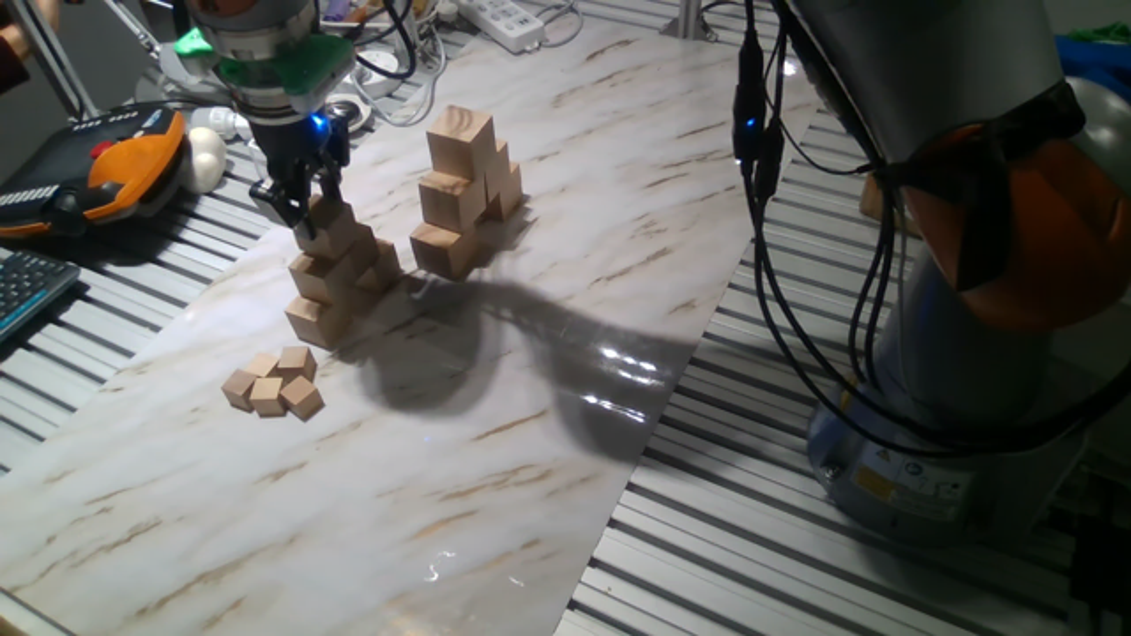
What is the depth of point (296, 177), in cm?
82.7
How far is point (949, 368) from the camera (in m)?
0.658
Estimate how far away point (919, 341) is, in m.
0.673
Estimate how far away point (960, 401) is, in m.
0.655
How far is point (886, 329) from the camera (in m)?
0.700
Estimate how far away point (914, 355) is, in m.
0.674
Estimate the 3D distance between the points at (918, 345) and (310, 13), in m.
0.585
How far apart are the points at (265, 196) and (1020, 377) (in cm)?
69.4
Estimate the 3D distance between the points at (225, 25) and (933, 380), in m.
0.646
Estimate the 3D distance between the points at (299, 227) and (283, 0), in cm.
27.1
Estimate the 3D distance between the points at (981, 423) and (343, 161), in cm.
67.9
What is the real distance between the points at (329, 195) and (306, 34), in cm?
23.6
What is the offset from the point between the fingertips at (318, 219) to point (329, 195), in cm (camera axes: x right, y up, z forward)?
1.1, 2.8, 0.4
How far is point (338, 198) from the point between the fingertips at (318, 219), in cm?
3.2
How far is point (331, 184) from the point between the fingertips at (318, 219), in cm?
4.4
